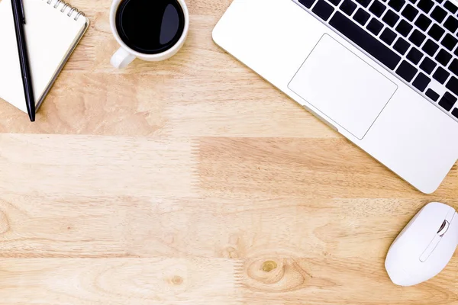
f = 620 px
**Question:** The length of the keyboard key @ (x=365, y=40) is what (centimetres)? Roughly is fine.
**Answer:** roughly 9 centimetres

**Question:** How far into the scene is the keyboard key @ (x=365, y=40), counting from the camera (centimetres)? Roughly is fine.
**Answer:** roughly 71 centimetres

